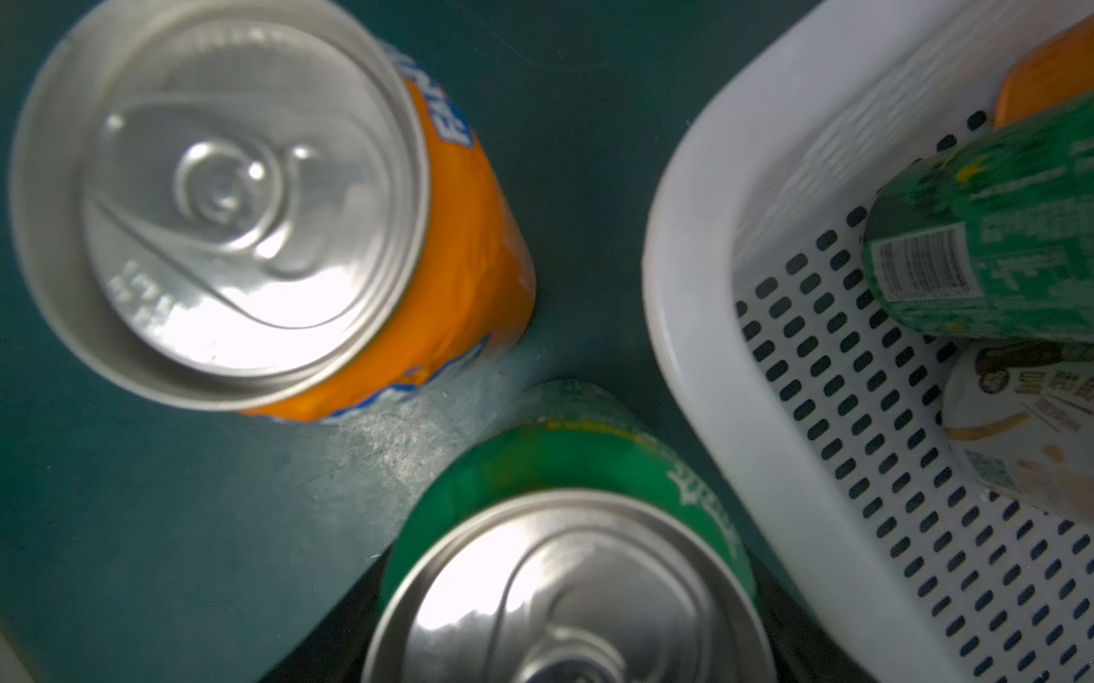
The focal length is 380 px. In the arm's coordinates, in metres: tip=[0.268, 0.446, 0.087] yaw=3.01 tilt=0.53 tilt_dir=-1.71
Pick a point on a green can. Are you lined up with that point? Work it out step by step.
Green can: at (568, 533)
Where the gripper would land: (558, 470)
Gap right in the picture ≈ 0.000 m
Gap up in the picture ≈ 0.020 m (as if seen from straight overhead; perspective puts the point's pixel below the landing spot)
Picture right, in the arm's axes = (cos(yaw), sin(yaw)) = (cos(3.01), sin(3.01)) = (-0.991, 0.131)
Picture up, in the arm's axes = (-sin(yaw), cos(yaw)) = (-0.131, -0.991)
Move = gap right × picture right + gap up × picture up = 0.000 × (-0.991, 0.131) + 0.020 × (-0.131, -0.991) = (-0.003, -0.020) m
Target = tip + move = (0.268, 0.446) + (-0.003, -0.020) = (0.265, 0.426) m
Distance to move = √((-0.003)² + (-0.020)²) = 0.02022 m
Lined up (within 0.02 m)? 0.02022 ≥ 0.02, so no
